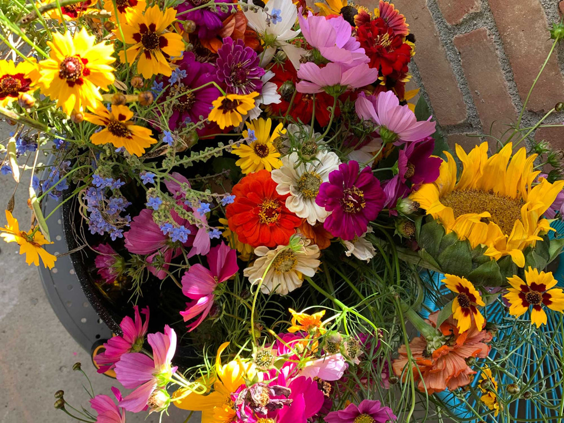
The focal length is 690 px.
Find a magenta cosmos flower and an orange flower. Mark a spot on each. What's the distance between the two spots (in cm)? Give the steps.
Magenta cosmos flower: at (207, 282), depth ≈ 62.2 cm
Orange flower: at (445, 356), depth ≈ 61.4 cm
Offset across the image ≈ 22.1 cm
Depth offset = 62.2 - 61.4 = 0.8 cm
Straight-line distance = sqrt(offset across the image^2 + depth offset^2) = sqrt(22.1^2 + 0.8^2) = 22.1 cm
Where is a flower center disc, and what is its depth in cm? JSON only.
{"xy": [485, 203], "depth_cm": 64.1}
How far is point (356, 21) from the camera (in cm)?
66.5
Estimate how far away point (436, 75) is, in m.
0.867
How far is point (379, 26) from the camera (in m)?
0.654
